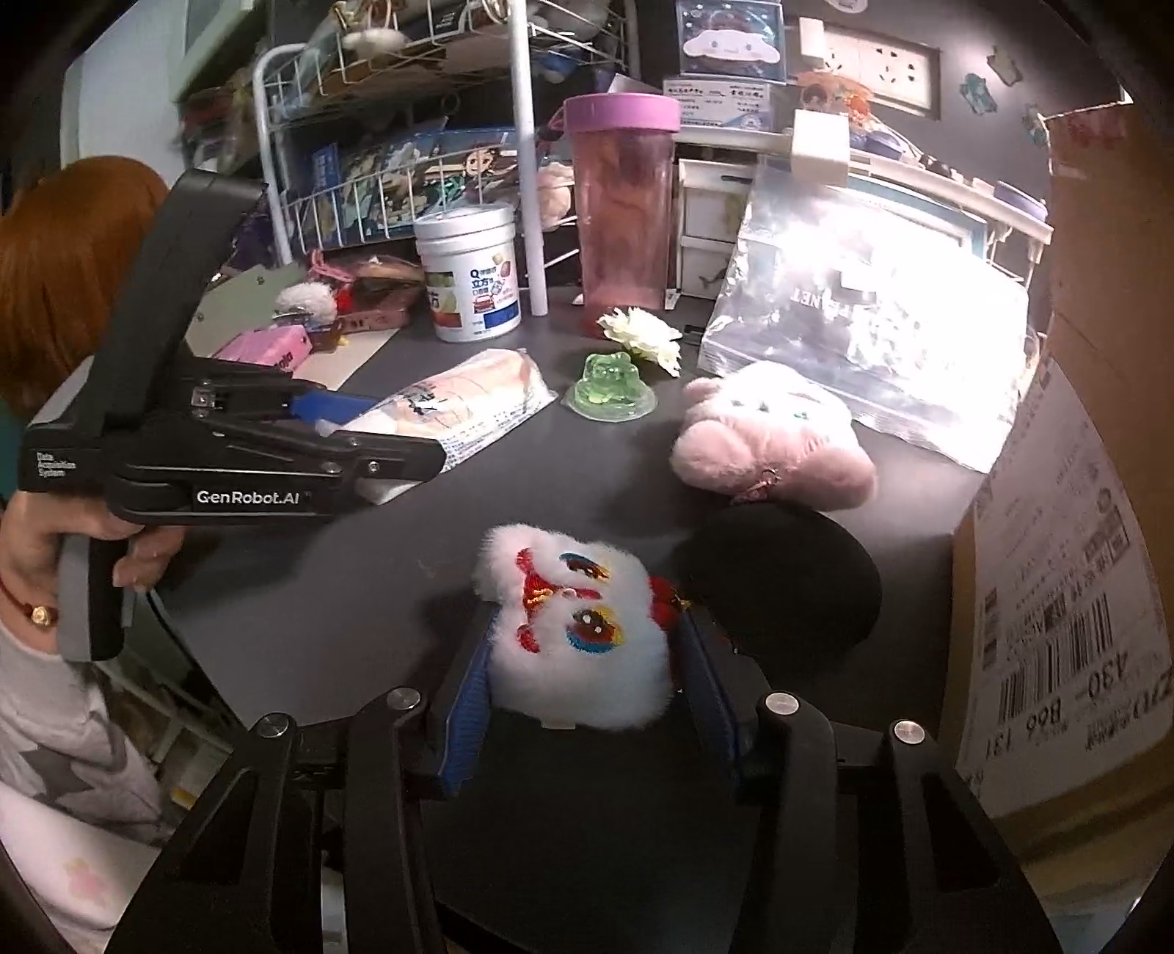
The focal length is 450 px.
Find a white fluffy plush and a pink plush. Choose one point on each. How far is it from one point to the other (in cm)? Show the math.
White fluffy plush: at (564, 684), depth ≈ 9.6 cm
Pink plush: at (764, 432), depth ≈ 15.2 cm
Gap in the image plane ≈ 9.5 cm
Depth gap = 15.2 - 9.6 = 5.6 cm
Distance = √(gap in the image plane² + depth gap²) = √(9.5² + 5.6²) = 11.0 cm
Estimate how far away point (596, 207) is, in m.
0.237
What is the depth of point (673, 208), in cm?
31.3
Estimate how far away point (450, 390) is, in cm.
20.1
